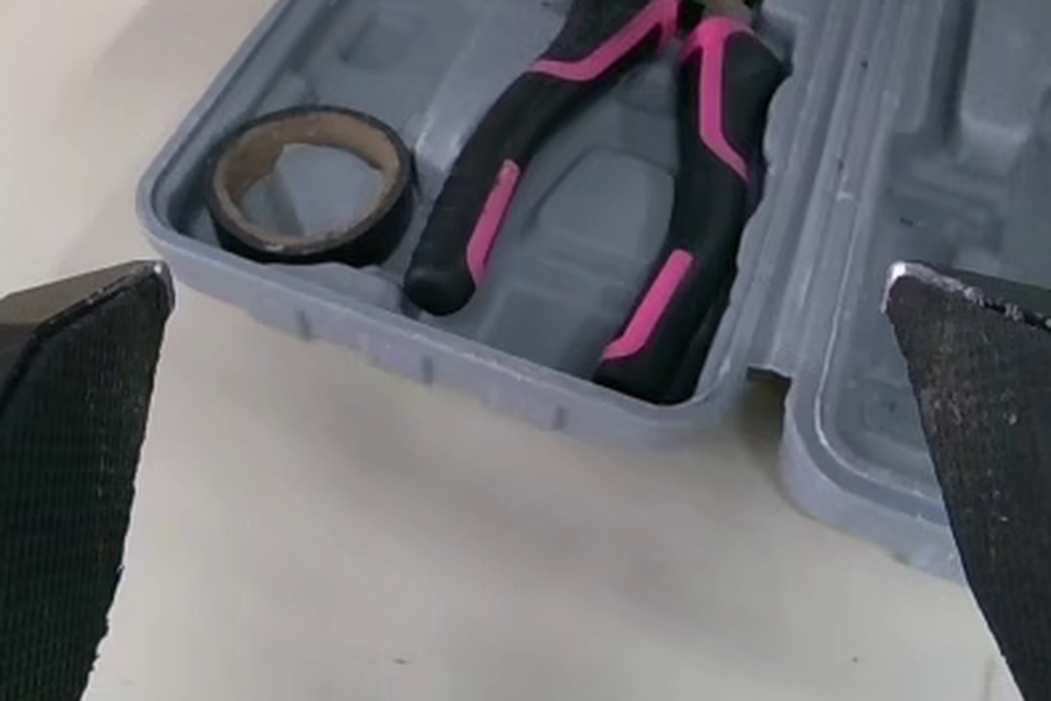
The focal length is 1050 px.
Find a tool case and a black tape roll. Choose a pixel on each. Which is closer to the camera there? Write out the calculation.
Tool case: at (967, 11), depth ≈ 25.1 cm
Black tape roll: at (253, 150), depth ≈ 22.0 cm
Depths: 22.0 < 25.1
Closer to the camera: black tape roll
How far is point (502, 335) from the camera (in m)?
0.20
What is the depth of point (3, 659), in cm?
6.6
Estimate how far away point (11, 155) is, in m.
0.23
